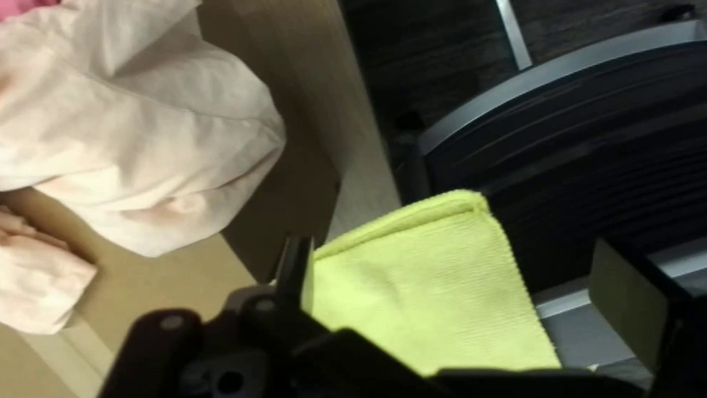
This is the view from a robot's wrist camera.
Along the viewing direction, how far away is the cloth seen at x=425, y=293? A rough figure will do.
11 inches
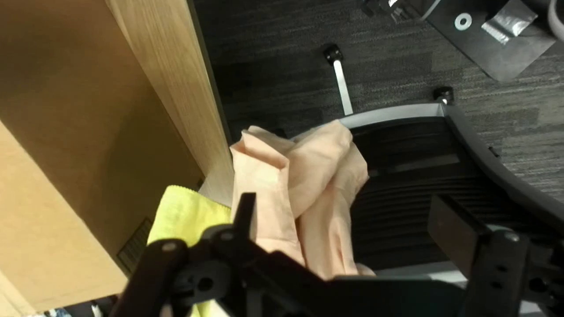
Along the viewing direction, how far away is point x=98, y=134? A rough figure will do.
16 inches
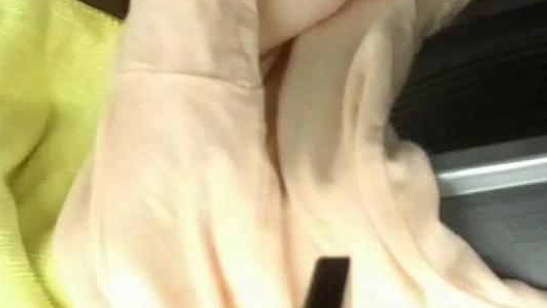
Along the viewing direction, how far away is point x=490, y=80? A rough figure will do.
20 inches
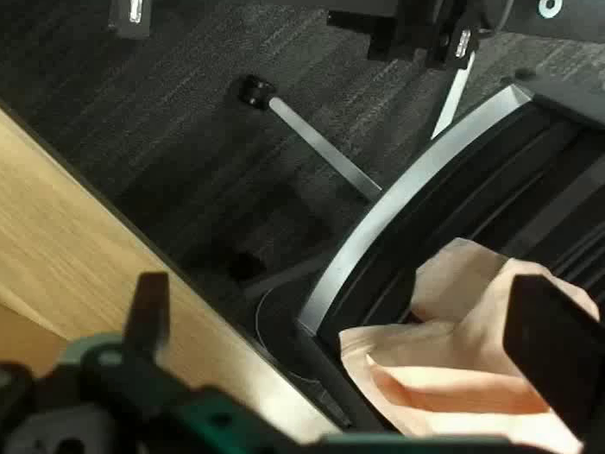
Along the viewing direction, how far away is the peach shirt seen at x=443, y=351? A rough figure will do.
18 inches
